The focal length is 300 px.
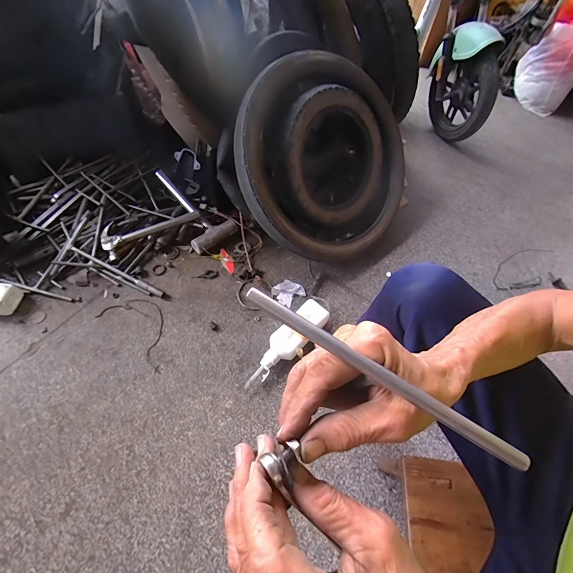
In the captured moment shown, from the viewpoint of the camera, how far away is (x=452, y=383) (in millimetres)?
216

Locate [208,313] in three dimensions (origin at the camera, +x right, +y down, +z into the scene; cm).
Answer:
(-21.2, 7.3, 82.9)

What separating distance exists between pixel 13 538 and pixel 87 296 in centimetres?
51.8

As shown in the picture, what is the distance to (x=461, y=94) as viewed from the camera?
135.9 cm

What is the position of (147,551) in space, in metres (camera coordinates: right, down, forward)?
(-0.255, 0.485, 0.558)

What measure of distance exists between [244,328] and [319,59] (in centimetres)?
75.6

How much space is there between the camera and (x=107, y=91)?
96.4cm

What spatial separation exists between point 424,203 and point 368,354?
116.9 centimetres

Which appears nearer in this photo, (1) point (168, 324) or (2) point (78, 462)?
(2) point (78, 462)

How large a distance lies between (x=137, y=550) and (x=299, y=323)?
0.658 m

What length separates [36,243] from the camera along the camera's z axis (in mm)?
902

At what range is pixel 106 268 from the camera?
85.3 cm

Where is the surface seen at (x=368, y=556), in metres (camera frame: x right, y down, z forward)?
(0.042, 0.138, 0.156)

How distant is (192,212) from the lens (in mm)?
954

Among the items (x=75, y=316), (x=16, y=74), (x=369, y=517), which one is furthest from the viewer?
(x=16, y=74)

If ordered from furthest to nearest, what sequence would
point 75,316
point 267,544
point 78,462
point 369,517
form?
point 75,316, point 78,462, point 369,517, point 267,544

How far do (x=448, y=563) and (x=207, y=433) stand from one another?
0.472 metres

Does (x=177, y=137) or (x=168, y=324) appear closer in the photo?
(x=168, y=324)

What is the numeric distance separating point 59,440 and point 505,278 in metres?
1.291

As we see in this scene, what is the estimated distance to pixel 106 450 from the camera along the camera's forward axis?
641 mm

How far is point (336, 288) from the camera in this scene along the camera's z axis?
2.969 ft

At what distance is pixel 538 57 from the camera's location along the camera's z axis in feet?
6.149

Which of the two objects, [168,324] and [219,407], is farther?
[168,324]
